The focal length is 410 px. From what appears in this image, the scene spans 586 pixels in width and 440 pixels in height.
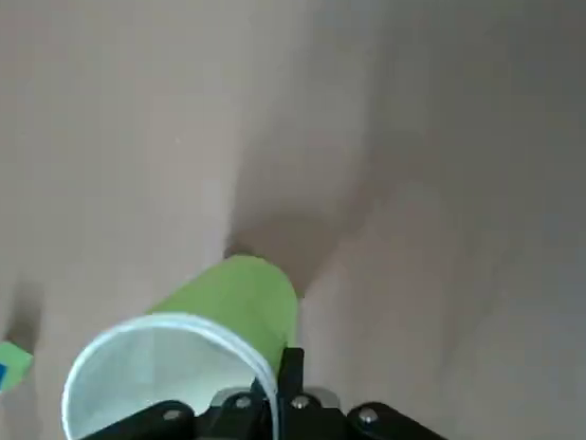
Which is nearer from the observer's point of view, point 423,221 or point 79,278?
point 423,221

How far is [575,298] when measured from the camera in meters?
0.206

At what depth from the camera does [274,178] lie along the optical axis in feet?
0.718

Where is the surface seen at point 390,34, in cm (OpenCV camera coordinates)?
(4.8, -9.1, 20.2)

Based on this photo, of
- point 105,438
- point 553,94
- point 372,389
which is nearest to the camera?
point 105,438

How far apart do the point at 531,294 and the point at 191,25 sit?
22.5cm

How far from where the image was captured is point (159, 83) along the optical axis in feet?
0.723

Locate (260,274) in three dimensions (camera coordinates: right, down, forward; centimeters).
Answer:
(-1.5, 2.5, 19.0)

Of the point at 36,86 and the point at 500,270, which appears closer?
the point at 500,270

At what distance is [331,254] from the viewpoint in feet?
0.721

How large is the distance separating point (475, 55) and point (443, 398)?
18.1 cm

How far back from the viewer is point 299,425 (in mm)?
96

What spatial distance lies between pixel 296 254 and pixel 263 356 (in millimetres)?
103

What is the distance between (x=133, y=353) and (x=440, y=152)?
16.6 cm

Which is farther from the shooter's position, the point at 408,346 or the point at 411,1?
the point at 408,346

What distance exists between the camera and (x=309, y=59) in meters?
0.209

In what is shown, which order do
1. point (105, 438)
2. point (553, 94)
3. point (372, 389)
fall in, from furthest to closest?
point (372, 389), point (553, 94), point (105, 438)

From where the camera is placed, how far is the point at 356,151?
211 millimetres

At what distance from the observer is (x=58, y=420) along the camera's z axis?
25.7 cm

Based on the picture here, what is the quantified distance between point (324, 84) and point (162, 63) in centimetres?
8.5

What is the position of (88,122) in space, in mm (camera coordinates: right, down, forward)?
(-111, -53, 228)

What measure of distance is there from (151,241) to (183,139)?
0.197 ft

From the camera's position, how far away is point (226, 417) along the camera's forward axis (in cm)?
10.1
